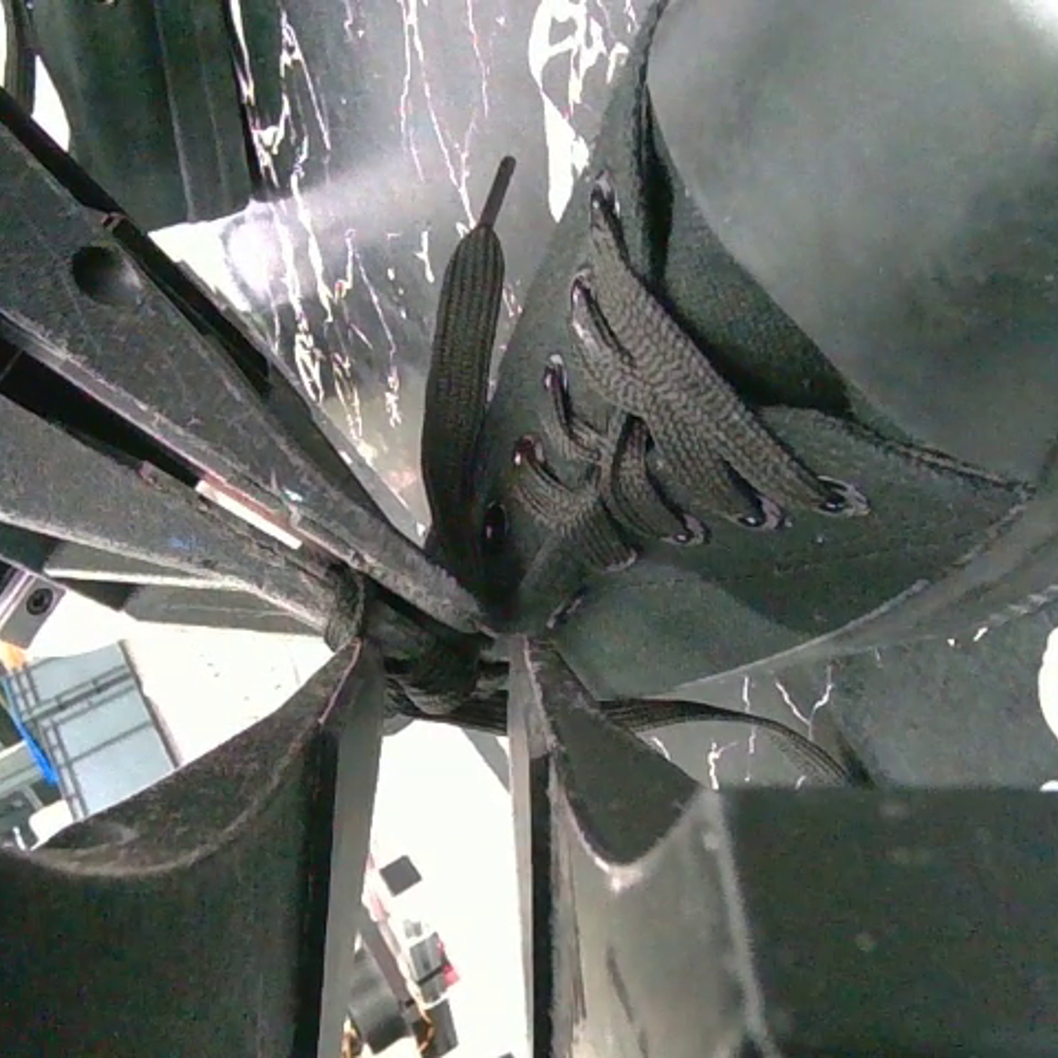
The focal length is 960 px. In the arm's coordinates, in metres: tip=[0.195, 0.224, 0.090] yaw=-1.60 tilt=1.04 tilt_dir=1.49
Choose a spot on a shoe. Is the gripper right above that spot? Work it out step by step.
Shoe: pixel (986, 258)
Going straight down, the gripper lands at: (583, 582)
Error right in the image: about 0.039 m
Error up in the image: about 0.077 m
Image right, in the arm's axes = (cos(yaw), sin(yaw)) = (cos(-1.60), sin(-1.60)) = (-0.029, -1.000)
Image up, in the arm's axes = (-sin(yaw), cos(yaw)) = (1.000, -0.029)
Move = error right * image right + error up * image up = 0.039 * (-0.029, -1.000) + 0.077 * (1.000, -0.029) = (0.076, -0.041) m
Target = tip + move = (0.195, 0.224) + (0.076, -0.041) = (0.271, 0.183) m
Length of the move = sqrt(0.076^2 + (-0.041)^2) = 0.086 m
Lined up (within 0.02 m)? 0.086 >= 0.02, so no
